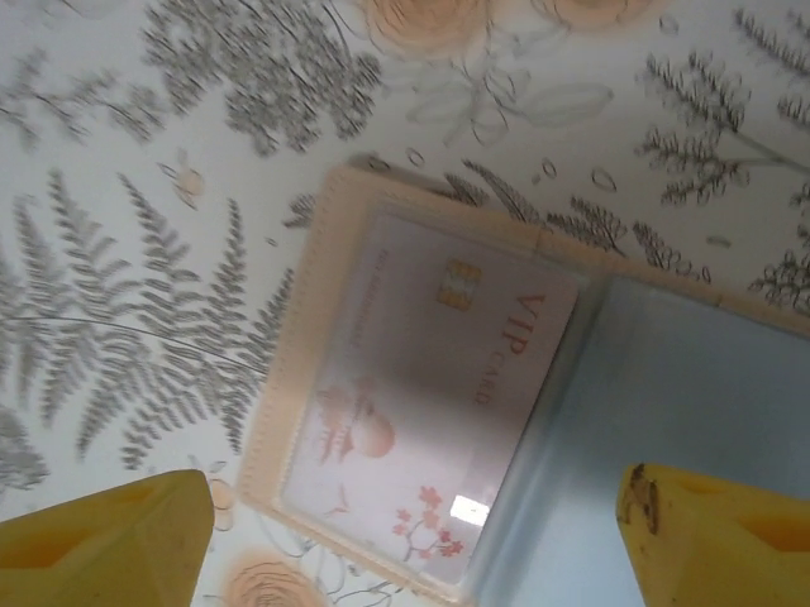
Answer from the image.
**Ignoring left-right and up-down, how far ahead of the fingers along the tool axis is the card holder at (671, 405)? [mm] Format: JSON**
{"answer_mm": 20}

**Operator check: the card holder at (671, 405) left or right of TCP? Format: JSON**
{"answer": "right"}

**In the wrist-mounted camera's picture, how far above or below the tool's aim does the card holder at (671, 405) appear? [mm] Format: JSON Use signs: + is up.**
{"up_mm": 4}

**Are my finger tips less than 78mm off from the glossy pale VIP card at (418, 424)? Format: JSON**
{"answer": true}

